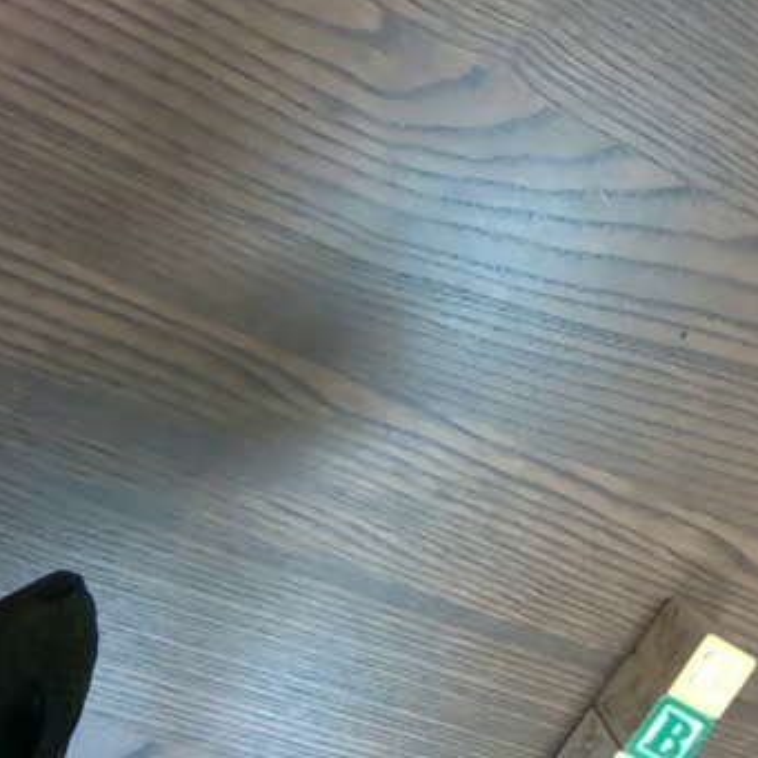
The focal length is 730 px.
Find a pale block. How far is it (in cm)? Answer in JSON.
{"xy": [712, 679], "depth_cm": 29.3}
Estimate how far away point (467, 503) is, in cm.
28.8
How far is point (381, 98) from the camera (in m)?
0.25
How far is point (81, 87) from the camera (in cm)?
23.2
